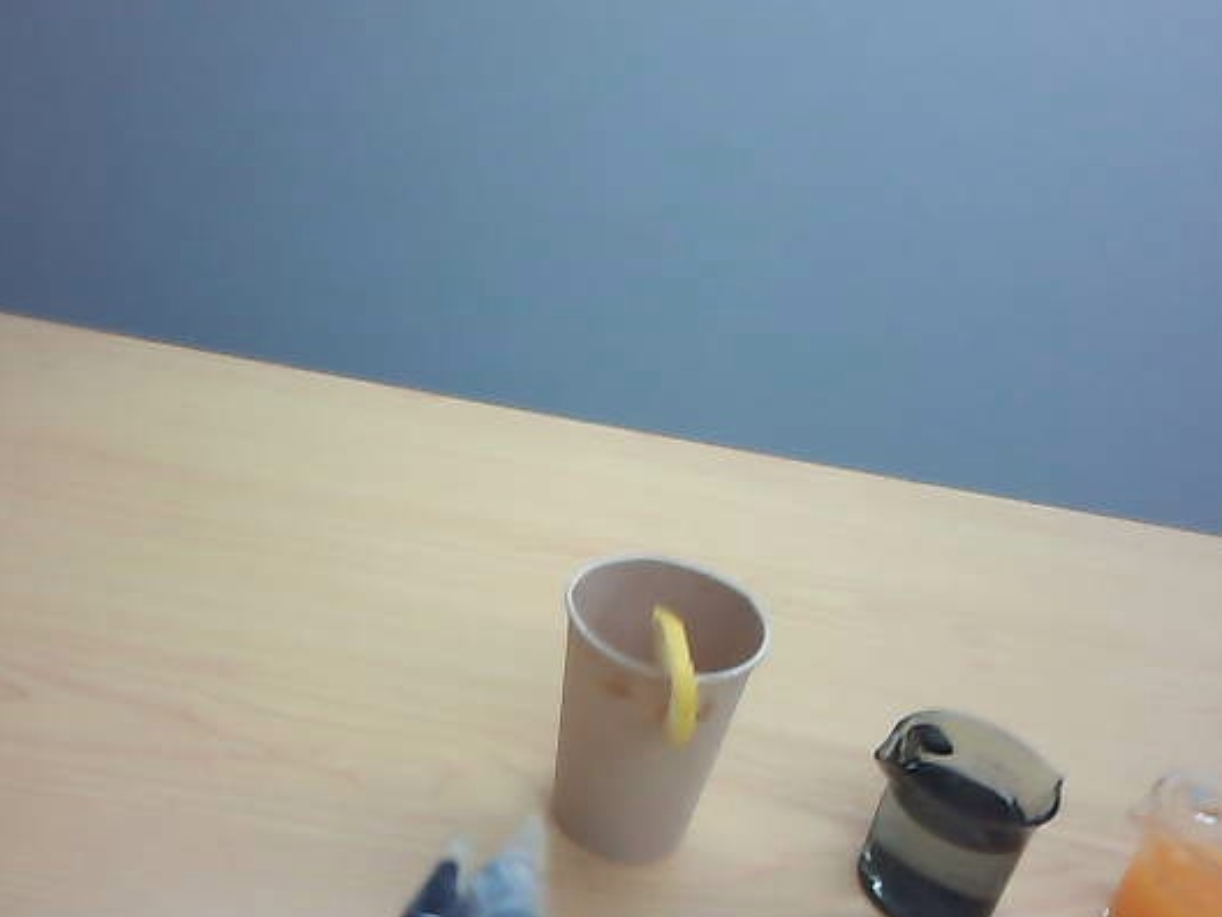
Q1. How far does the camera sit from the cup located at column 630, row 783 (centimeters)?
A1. 37 cm

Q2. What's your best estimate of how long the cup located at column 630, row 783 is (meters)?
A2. 0.11 m

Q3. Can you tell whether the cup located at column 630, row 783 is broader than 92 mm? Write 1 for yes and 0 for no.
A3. 0

